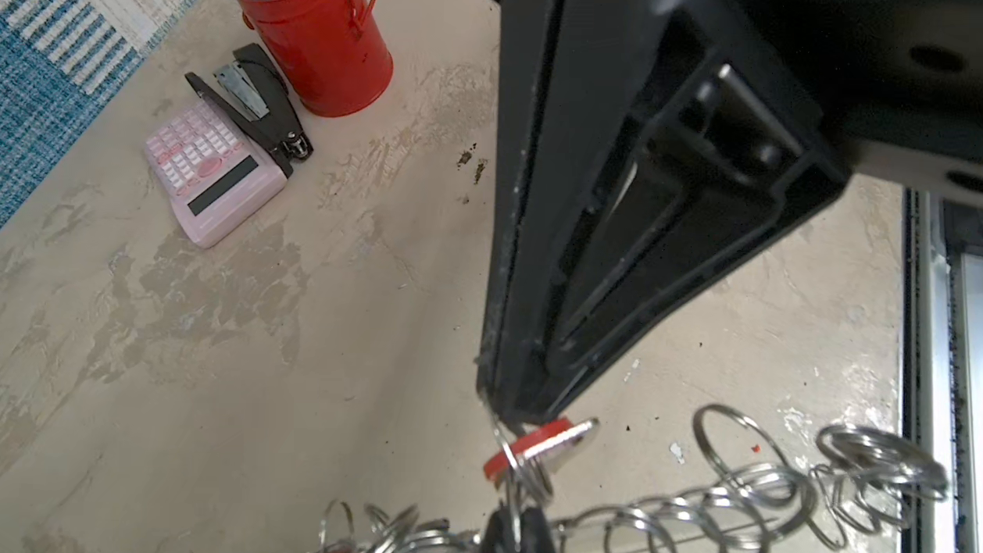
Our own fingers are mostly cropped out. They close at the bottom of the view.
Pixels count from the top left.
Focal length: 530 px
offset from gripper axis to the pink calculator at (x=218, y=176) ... left by 239mm and down by 70mm
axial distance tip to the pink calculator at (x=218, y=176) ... 350mm
